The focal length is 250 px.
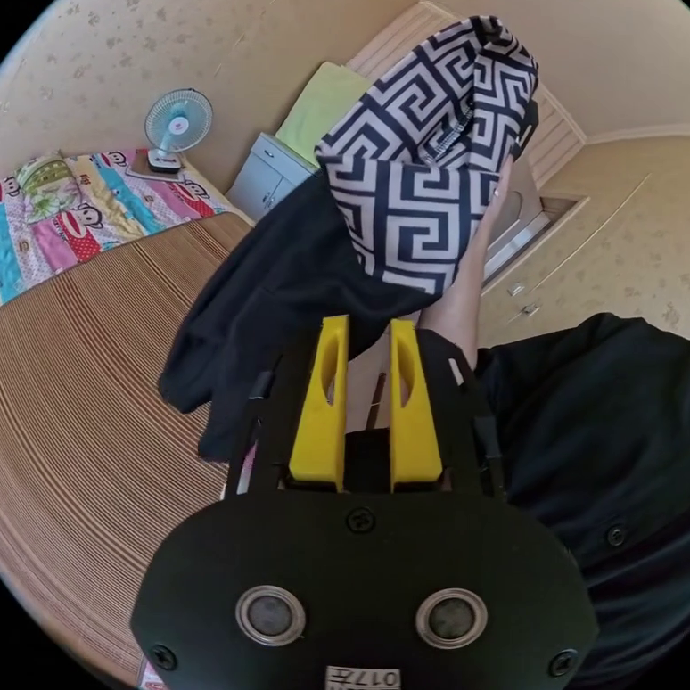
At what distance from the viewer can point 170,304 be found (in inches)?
28.28

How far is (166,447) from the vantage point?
1.639ft

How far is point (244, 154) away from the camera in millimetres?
1853

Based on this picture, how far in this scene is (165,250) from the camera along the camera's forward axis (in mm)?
816

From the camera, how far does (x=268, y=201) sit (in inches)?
81.24

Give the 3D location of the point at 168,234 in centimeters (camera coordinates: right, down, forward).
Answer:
(-77.5, -45.1, 86.7)

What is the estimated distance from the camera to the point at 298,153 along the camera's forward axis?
6.351 feet

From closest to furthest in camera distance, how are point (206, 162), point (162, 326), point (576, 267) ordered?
point (162, 326), point (576, 267), point (206, 162)

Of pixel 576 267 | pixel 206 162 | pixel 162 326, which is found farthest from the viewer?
pixel 206 162

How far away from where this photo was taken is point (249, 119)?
1524 millimetres

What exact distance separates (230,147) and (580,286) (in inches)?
107.69

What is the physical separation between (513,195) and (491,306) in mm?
1124

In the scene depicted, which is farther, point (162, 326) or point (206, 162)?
point (206, 162)

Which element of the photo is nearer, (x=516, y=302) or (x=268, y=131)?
(x=516, y=302)

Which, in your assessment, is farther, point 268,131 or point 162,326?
point 268,131

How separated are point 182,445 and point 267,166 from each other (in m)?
2.369

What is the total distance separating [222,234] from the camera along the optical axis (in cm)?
108.1

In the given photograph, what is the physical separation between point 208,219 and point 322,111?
168.2 cm

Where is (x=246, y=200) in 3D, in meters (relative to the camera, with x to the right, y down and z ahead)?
(-0.994, -1.370, 2.095)

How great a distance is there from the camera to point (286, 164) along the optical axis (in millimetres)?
1891

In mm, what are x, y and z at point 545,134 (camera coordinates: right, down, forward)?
(2065, -2224, 1467)

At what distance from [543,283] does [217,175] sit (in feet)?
8.777

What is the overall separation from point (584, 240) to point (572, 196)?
698mm
